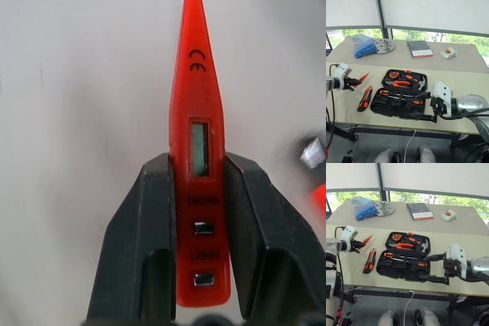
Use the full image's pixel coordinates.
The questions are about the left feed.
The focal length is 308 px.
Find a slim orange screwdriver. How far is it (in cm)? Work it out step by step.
Location: (196, 139)
Edges: (169, 135), (223, 132)
Span in the image = √((223 − 169)² + (135 − 132)²) = 54 px
Physical span ≈ 1.6 cm
Depth = focal length × physical span / span in the image = 308 × 1.6 / 54 = 9.1 cm
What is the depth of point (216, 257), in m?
0.083
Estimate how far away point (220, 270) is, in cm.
8.3
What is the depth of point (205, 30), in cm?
9.6
